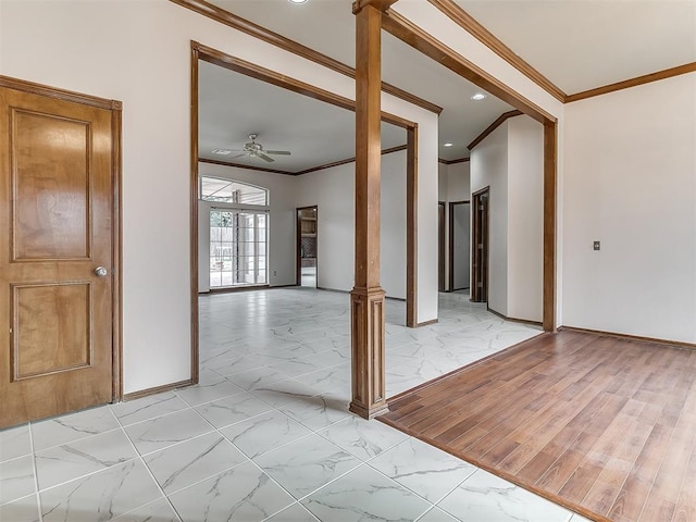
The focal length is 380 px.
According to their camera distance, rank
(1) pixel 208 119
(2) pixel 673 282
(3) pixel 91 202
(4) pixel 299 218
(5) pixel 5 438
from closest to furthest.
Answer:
1. (5) pixel 5 438
2. (3) pixel 91 202
3. (2) pixel 673 282
4. (1) pixel 208 119
5. (4) pixel 299 218

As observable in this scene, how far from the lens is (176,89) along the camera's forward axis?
9.36 ft

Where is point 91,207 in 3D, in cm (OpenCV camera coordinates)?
(-172, -36, 252)

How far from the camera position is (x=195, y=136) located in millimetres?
2965

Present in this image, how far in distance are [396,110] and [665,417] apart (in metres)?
4.03

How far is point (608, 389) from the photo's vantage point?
9.65 feet

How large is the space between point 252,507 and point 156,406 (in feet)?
4.41

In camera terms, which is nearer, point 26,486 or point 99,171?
point 26,486

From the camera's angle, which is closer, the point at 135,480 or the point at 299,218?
the point at 135,480

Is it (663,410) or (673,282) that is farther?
(673,282)

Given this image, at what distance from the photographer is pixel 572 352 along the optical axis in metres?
3.96

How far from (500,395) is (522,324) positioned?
9.14 ft

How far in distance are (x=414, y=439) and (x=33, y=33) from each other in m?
3.33

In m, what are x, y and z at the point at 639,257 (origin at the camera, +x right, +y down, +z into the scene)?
(3.42, -0.04, 4.39)

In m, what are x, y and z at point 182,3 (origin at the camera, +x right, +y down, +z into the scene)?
(-1.25, -1.95, 2.84)

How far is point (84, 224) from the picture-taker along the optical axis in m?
2.50

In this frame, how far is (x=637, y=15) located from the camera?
3148mm

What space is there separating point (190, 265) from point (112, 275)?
53cm

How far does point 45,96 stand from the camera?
2.34 meters

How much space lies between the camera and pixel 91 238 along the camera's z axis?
2.53 m

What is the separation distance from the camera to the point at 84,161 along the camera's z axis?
2.49 meters

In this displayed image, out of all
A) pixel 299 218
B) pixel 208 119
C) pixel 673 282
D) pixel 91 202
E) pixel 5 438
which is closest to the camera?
pixel 5 438

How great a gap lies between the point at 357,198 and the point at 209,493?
1.83 m
